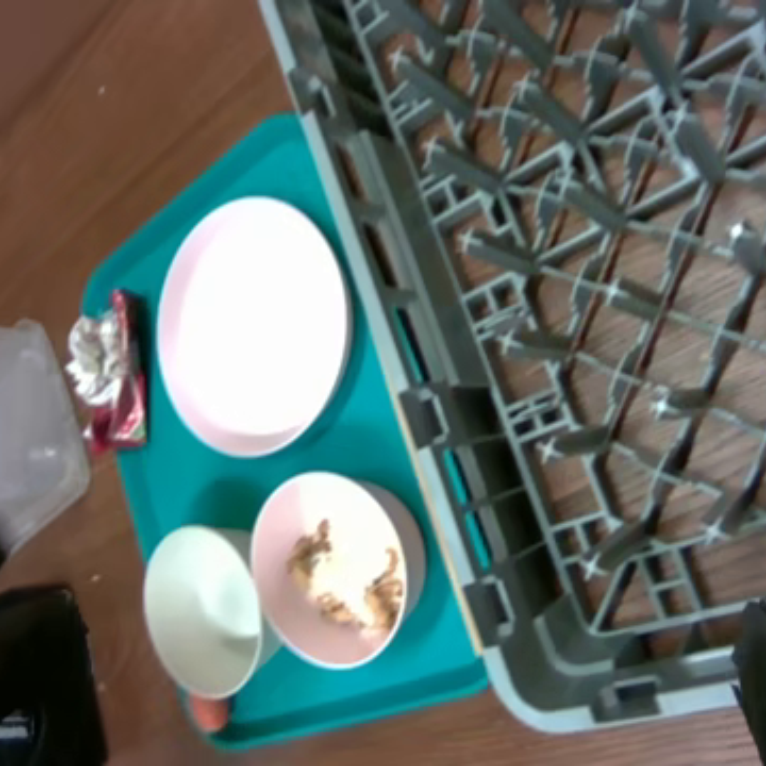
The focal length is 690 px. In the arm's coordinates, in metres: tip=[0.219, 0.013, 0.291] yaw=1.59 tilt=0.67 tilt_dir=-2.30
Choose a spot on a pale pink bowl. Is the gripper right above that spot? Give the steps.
Pale pink bowl: pixel (318, 496)
Spot straight below the gripper: (706, 451)
Error right in the picture ~ -0.239 m
Error up in the picture ~ -0.041 m
Picture right, in the arm's axes = (cos(yaw), sin(yaw)) = (cos(1.59), sin(1.59)) = (-0.019, 1.000)
Picture up, in the arm's axes = (-sin(yaw), cos(yaw)) = (-1.000, -0.019)
Move = error right * picture right + error up * picture up = -0.239 * (-0.019, 1.000) + (-0.041) * (-1.000, -0.019) = (0.046, -0.238) m
Goal = tip + move = (0.219, 0.013) + (0.046, -0.238) = (0.265, -0.225) m
Distance to move = sqrt(0.046**2 + (-0.238)**2) = 0.242 m
Lined up (within 0.02 m)? 0.242 >= 0.02, so no
